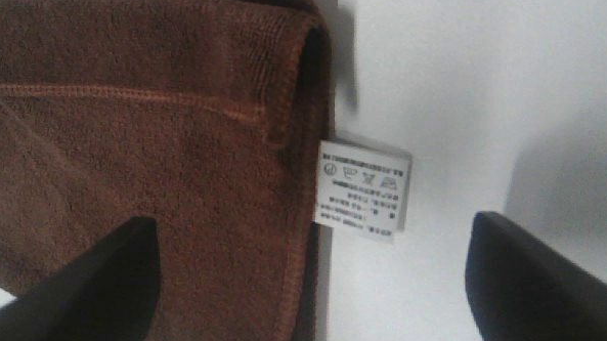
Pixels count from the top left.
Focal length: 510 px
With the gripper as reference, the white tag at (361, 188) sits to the right.
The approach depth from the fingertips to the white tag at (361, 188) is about 2.0 cm.
